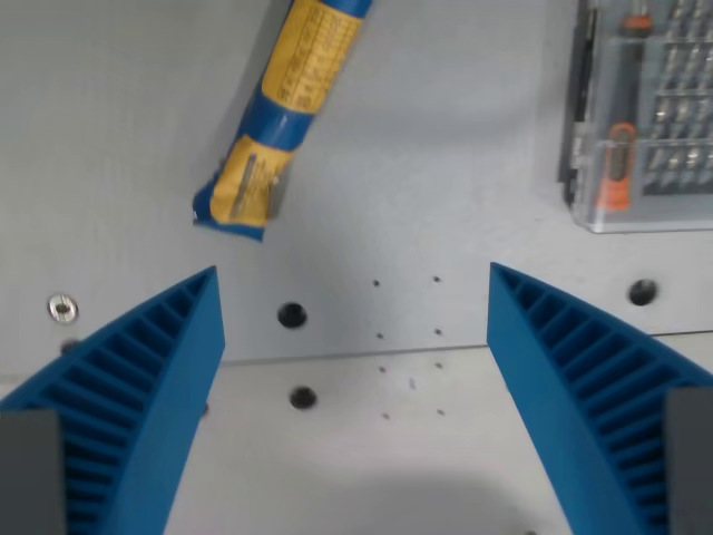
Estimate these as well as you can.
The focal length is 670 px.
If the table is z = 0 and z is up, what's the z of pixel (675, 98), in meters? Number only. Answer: 0.016
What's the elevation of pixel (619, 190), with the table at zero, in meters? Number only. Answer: 0.020
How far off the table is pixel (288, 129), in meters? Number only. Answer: 0.033
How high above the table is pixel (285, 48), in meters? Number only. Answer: 0.030
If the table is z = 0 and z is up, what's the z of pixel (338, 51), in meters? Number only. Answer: 0.033
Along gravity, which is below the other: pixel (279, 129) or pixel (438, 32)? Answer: pixel (438, 32)
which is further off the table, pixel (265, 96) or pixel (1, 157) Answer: pixel (265, 96)
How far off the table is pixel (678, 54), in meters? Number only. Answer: 0.015
